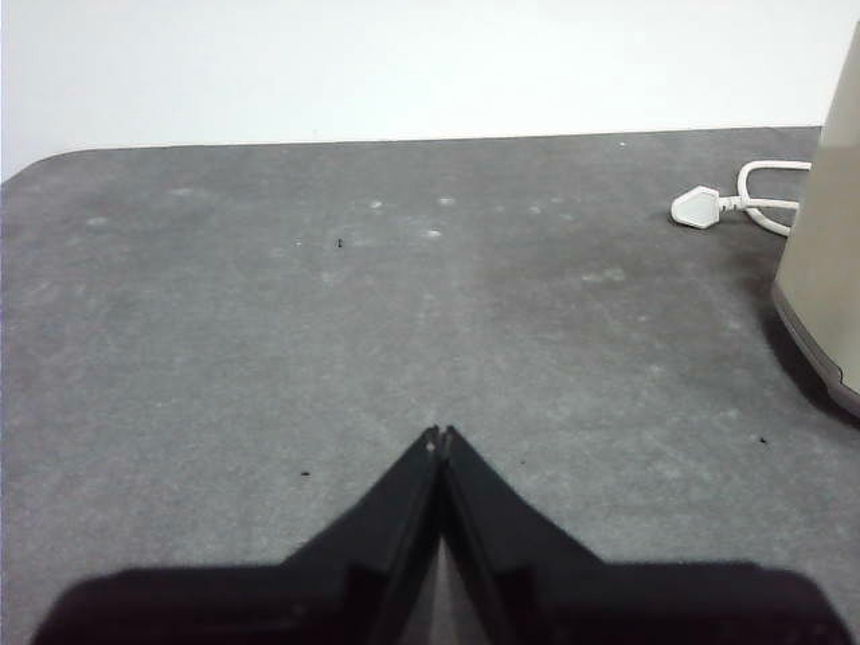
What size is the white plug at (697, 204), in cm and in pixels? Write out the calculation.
Real span: about 3.5 cm
Endpoints: (692, 227), (702, 185)
Apparent span = sqrt((702 - 692)^2 + (227 - 185)^2) = 43 px
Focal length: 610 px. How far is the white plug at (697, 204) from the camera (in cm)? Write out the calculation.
Depth = focal length * real span / apparent span = 610 * 3.5 / 43 = 49.7 cm
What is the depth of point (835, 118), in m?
0.313
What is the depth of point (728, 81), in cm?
72.5
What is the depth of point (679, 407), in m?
0.319
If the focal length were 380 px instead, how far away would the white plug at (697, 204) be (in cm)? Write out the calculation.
Depth = focal length * real span / apparent span = 380 * 3.5 / 43 = 30.9 cm
